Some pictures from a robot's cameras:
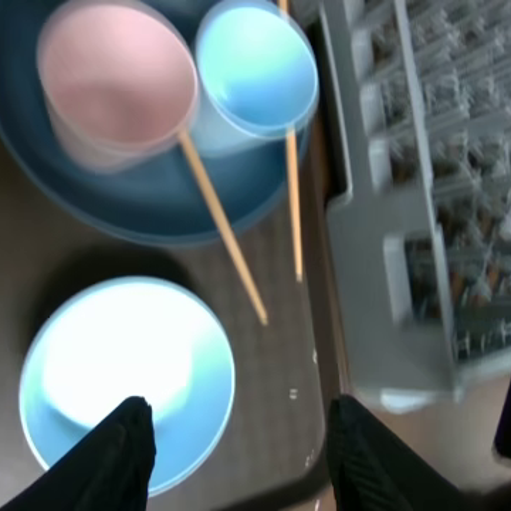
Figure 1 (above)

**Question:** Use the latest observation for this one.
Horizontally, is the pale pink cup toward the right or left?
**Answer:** left

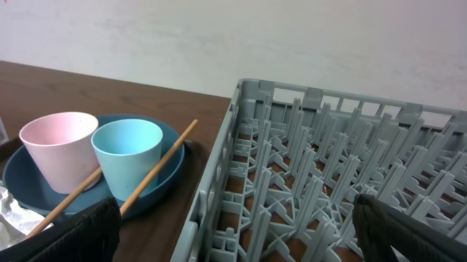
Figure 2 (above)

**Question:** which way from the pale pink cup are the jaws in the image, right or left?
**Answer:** right

